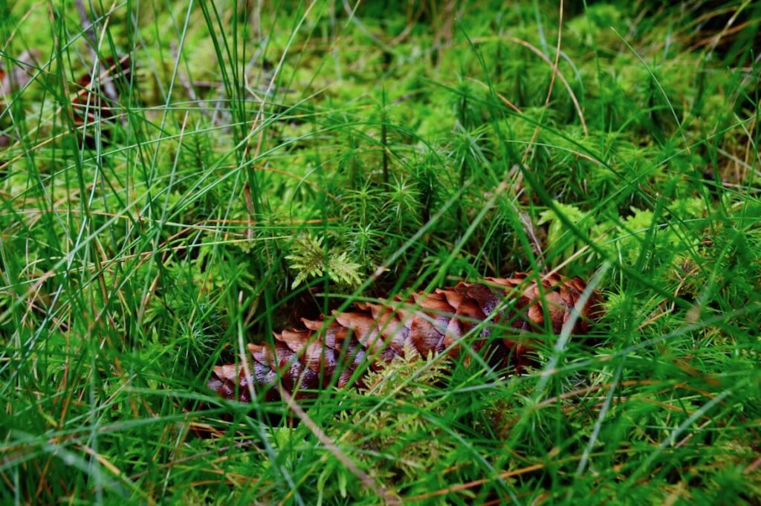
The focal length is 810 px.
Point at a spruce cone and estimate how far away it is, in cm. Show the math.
Pixel: (406, 334)
Opposite edges: (211, 377), (597, 294)
Size in the image = √((597 - 211)² + (377 - 294)²) = 395 px
Actual size ≈ 12.5 cm
Depth = focal length · actual size / size in the image = 810 · 12.5 / 395 = 25.6 cm
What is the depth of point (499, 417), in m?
0.237
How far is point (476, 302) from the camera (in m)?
0.260
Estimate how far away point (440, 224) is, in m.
0.304
